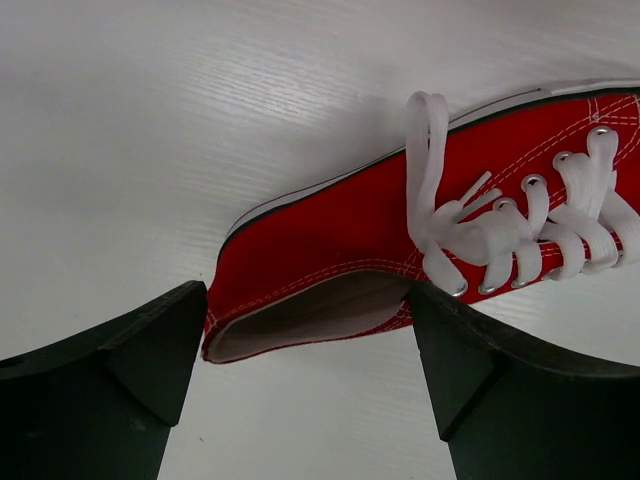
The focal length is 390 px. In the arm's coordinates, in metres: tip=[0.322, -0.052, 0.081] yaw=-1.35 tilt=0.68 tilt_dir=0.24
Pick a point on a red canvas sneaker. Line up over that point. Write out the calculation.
Red canvas sneaker: pixel (318, 265)
Spot straight below the gripper: (308, 280)
Gap right in the image: about 0.004 m
Gap up in the image: about 0.005 m
Image right, in the arm's axes = (cos(yaw), sin(yaw)) = (cos(-1.35), sin(-1.35)) = (0.219, -0.976)
Image up, in the arm's axes = (-sin(yaw), cos(yaw)) = (0.976, 0.219)
Move = gap right * image right + gap up * image up = 0.004 * (0.219, -0.976) + 0.005 * (0.976, 0.219) = (0.006, -0.003) m
New position = tip + move = (0.322, -0.052) + (0.006, -0.003) = (0.328, -0.055) m
Distance to move = sqrt(0.006^2 + (-0.003)^2) = 0.007 m
Lined up before the move (within 0.02 m)? 0.007 < 0.02, so yes
